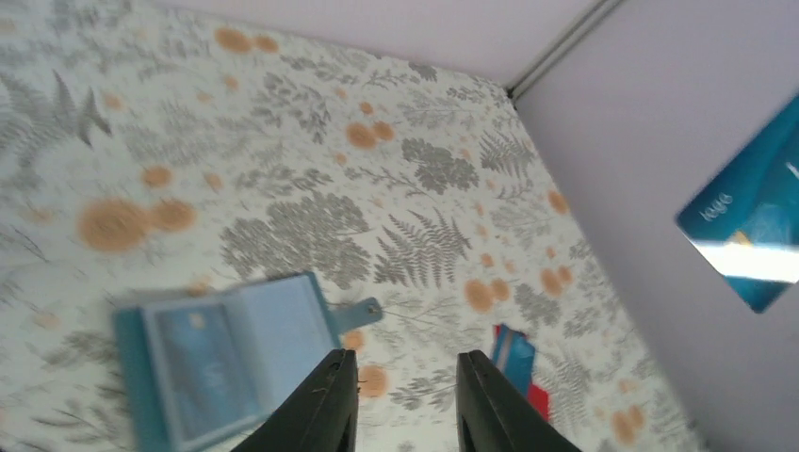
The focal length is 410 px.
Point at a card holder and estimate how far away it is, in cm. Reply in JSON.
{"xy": [220, 352], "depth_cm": 28.8}
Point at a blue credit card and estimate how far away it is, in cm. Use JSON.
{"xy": [739, 218], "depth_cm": 13.7}
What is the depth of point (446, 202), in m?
0.528
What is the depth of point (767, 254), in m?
0.135
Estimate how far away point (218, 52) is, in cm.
44.6
